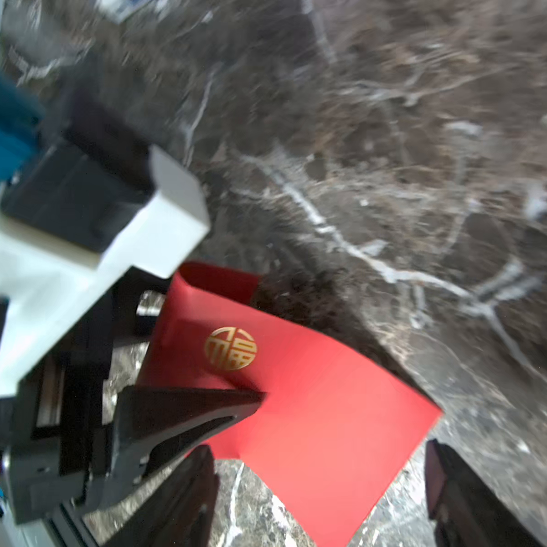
The side of the gripper that the gold emblem seen at x=229, y=349 is on is the left.
The axial distance from the jaws to the gold emblem seen at x=229, y=349 is 6.3 cm.
